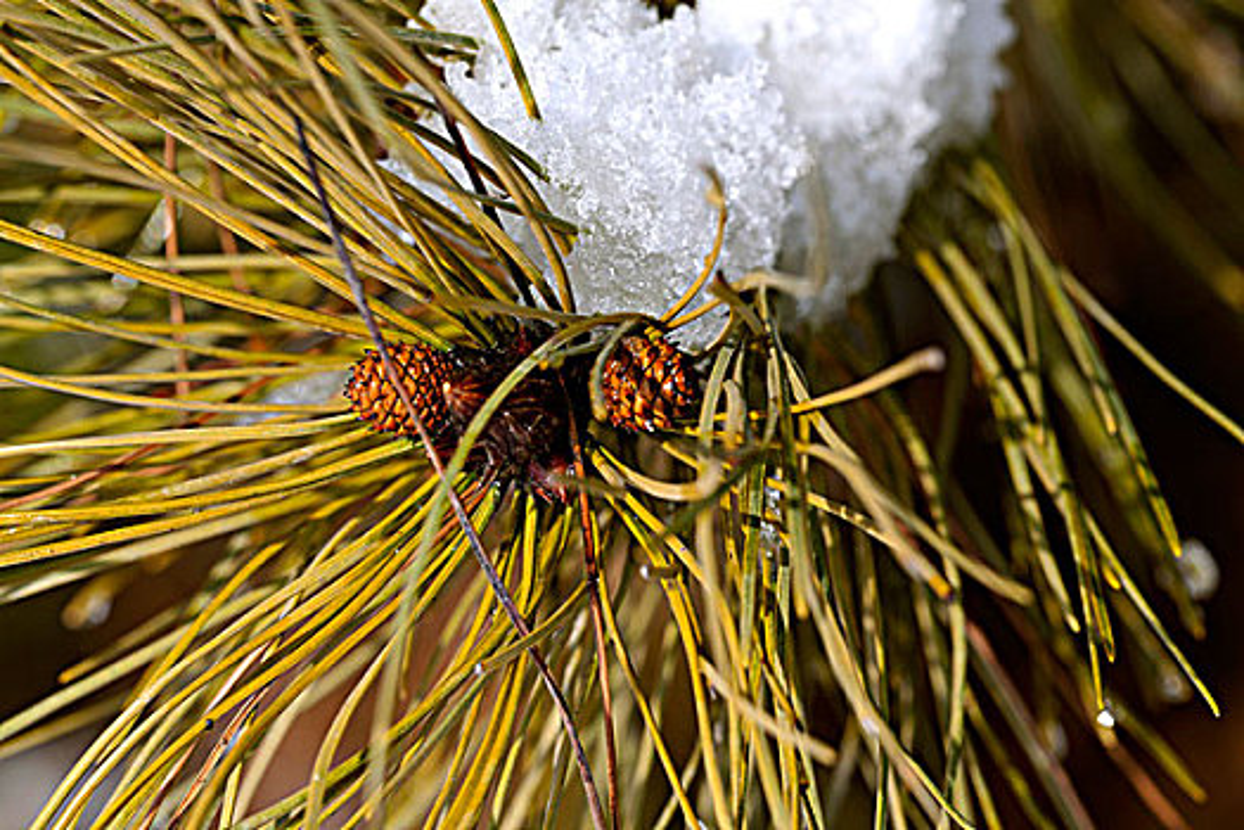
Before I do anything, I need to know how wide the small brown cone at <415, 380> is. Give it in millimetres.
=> 13 mm.
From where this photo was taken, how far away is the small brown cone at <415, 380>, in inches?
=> 7.7 in.
